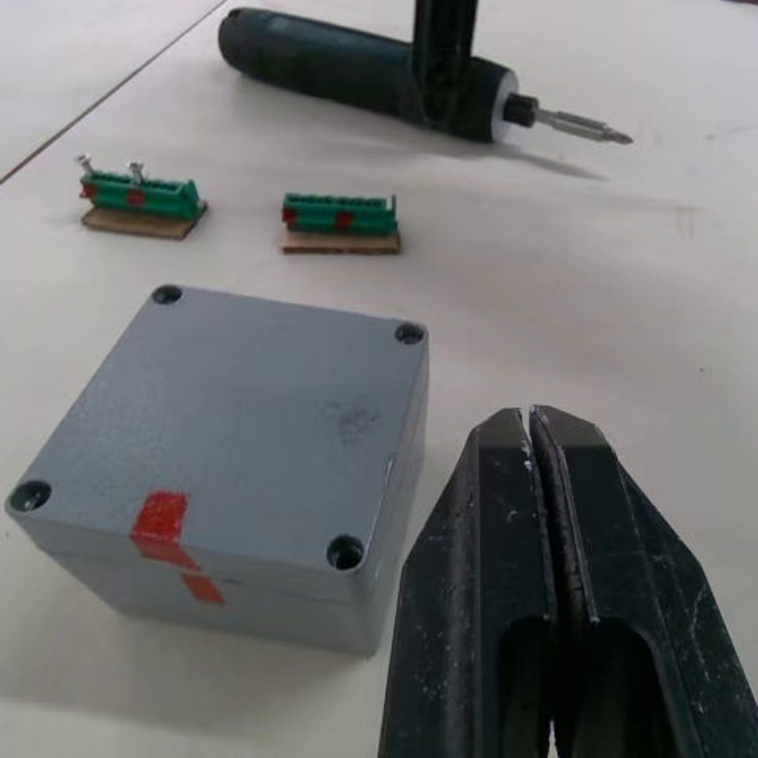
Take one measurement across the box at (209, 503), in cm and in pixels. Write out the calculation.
Physical size ≈ 8.6 cm
Endpoints: (189, 623), (245, 298)
Size in pixels = √((245 − 189)² + (623 − 298)²) = 330 px
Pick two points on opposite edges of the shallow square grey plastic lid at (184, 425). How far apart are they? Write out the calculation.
Physical size ≈ 7.6 cm
Endpoints: (71, 408), (391, 458)
Size in pixels = √((391 − 71)² + (458 − 408)²) = 324 px
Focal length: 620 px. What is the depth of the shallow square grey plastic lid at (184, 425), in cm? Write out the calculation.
Depth = focal length × physical size / size in pixels = 620 × 7.6 / 324 = 14.5 cm
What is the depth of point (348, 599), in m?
0.134
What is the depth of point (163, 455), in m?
0.137
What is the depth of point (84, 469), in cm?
13.3
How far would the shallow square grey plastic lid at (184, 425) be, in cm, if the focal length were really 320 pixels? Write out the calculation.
Depth = focal length × physical size / size in pixels = 320 × 7.6 / 324 = 7.5 cm
